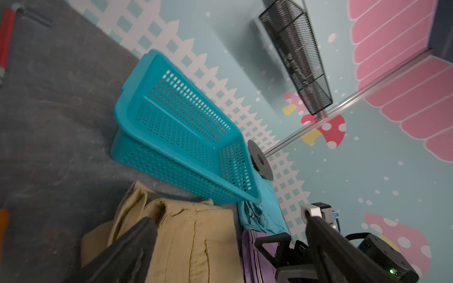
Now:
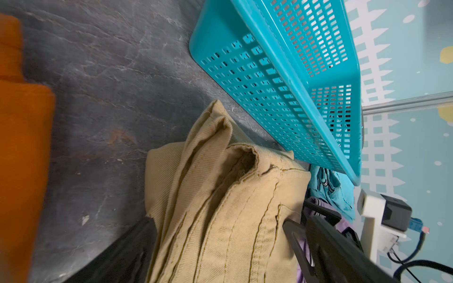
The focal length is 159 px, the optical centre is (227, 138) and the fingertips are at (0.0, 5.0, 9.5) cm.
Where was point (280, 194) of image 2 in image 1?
[203, 231]
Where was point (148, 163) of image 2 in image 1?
[83, 245]
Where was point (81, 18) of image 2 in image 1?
[22, 160]
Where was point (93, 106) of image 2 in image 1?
[31, 216]
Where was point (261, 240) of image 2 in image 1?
[195, 273]
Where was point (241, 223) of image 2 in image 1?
[173, 264]
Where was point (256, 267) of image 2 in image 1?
out of view
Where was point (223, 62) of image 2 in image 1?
[137, 157]
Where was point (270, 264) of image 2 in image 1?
out of view
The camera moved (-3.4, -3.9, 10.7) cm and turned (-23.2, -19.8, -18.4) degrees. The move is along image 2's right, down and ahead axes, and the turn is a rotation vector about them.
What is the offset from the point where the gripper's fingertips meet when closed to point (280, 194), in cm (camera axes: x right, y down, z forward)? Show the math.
In image 1: (203, 231)
Lens distortion: small
With the camera's turn undone = (203, 231) rotated by (23.2, 19.8, 18.4) degrees = (243, 156)
Parallax in y = 156 − 194 = -38 px
Pixels from centre = 156 − 138 = 18 px
Depth = (focal length × move down − pixels from centre × move ahead) ÷ parallax = (159 × (-3.9) − 18 × 10.7) ÷ (-38) = (-620.1 − 192.6) ÷ (-38) = -812.7 ÷ (-38) = 21.4 cm
Right of the camera ≈ 7.2 cm
Down from the camera ≈ 7.2 cm
Offset = (right, down, depth) − fingertips = (7.2, 7.2, 21.4) − (0.0, 5.0, 9.5) = (7.2, 2.2, 11.9) cm
Would the fingertips close on that exact spot? no
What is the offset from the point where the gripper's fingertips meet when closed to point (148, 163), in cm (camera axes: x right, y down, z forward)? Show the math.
In image 1: (83, 245)
Lens distortion: small, but non-square pixels can throw off triangulation
Depth by eye ≈ 13.2 cm
Right of the camera = (x − centre x) × depth ÷ focal length = (148 − 227) × 13.2 ÷ 159 = -6.6 cm
Down from the camera = (y − centre y) × depth ÷ focal length = (163 − 138) × 13.2 ÷ 159 = 2.1 cm
Offset = (right, down, depth) − fingertips = (-6.6, 2.1, 13.2) − (0.0, 5.0, 9.5) = (-6.6, -2.9, 3.7) cm
Would the fingertips close on that exact spot? no
